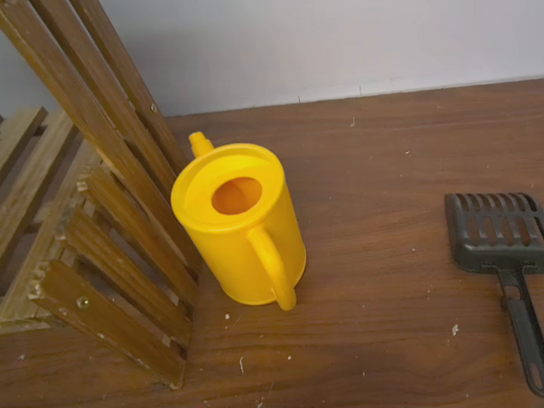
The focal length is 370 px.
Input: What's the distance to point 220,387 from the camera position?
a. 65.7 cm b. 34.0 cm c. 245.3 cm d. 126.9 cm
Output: b
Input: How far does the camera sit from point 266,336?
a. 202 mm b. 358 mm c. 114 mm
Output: b
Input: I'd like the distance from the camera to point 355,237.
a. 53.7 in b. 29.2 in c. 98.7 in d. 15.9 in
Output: d
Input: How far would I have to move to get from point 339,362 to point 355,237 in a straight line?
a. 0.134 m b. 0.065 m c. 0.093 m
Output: a
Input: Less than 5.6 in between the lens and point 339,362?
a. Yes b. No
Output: b
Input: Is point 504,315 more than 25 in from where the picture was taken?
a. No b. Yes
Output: a
